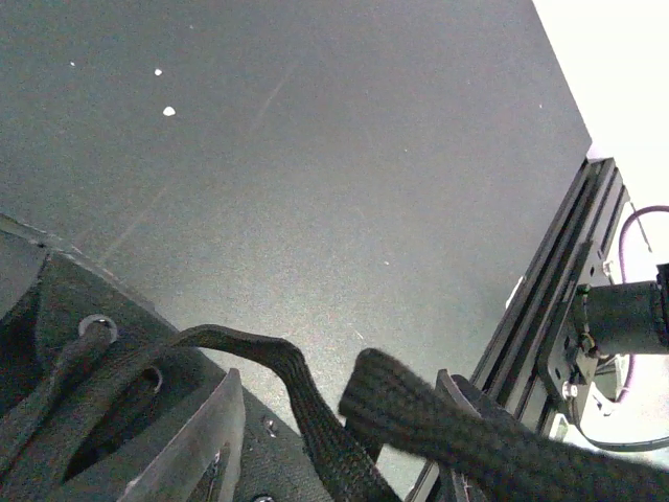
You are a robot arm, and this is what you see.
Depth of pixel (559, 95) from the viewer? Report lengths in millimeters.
Estimated at 494 mm.
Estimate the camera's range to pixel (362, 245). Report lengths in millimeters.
Roughly 233 mm from the viewpoint.
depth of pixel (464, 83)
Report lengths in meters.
About 0.346 m.
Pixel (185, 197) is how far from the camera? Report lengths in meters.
Depth: 0.172 m.
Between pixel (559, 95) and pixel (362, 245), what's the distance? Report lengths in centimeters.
About 41.2 cm, straight-line.
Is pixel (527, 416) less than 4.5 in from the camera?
Yes
